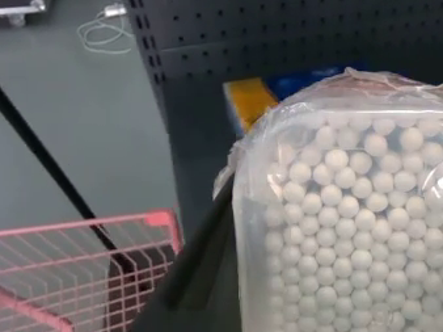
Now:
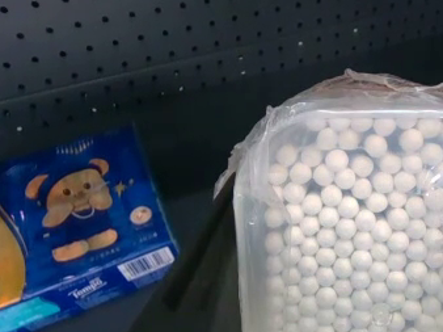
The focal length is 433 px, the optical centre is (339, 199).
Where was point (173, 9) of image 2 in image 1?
out of view
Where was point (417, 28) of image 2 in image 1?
out of view
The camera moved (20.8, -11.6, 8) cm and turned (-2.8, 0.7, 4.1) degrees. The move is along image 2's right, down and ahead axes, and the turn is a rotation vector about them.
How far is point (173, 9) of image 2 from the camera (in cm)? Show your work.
Match in image 1: out of view, so can't triangulate
Depth ≈ 44.4 cm
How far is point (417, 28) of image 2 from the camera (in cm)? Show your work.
Match in image 1: out of view, so can't triangulate
Depth ≈ 58.8 cm
